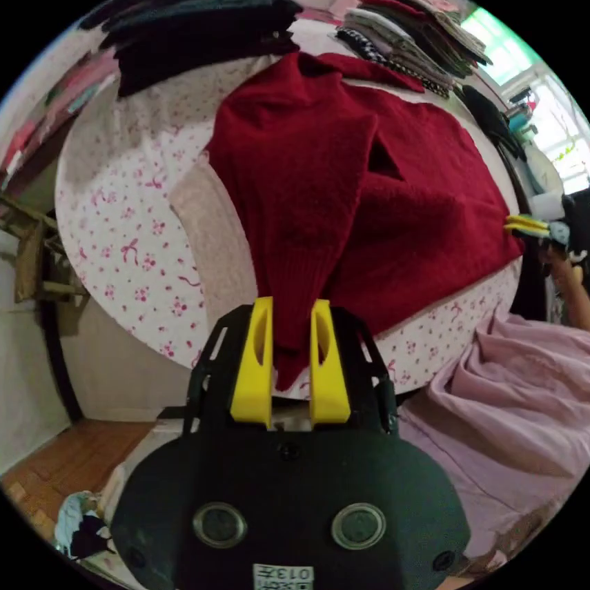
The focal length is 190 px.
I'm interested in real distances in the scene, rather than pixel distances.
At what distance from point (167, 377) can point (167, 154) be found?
0.937 m

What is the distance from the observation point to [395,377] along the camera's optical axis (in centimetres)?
18.8

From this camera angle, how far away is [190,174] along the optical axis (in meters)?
0.162

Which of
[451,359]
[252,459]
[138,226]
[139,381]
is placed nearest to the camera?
[252,459]

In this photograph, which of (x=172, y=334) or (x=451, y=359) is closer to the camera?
(x=172, y=334)

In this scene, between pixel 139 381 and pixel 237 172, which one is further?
pixel 139 381

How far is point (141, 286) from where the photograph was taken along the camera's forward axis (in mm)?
150

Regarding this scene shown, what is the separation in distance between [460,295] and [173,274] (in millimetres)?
347

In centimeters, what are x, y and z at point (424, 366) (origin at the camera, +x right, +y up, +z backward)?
(15.8, -8.5, -19.6)

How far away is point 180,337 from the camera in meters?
0.155

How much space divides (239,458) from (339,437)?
3.0 cm

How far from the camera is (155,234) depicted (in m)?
0.155

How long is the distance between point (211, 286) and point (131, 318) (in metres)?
0.091

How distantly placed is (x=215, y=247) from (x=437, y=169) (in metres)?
0.326

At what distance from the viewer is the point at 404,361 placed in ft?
0.628

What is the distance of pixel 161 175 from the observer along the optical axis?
0.157 m

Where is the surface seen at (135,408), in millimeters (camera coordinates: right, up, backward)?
(-845, -598, -702)

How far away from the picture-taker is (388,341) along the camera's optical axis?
189 mm

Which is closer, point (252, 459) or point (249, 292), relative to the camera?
point (252, 459)

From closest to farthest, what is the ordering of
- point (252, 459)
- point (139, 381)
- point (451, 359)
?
point (252, 459) < point (451, 359) < point (139, 381)

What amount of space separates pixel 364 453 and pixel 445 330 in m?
0.238

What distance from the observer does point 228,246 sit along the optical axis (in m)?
0.166

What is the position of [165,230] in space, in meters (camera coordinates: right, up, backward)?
(-0.125, 0.063, -0.157)
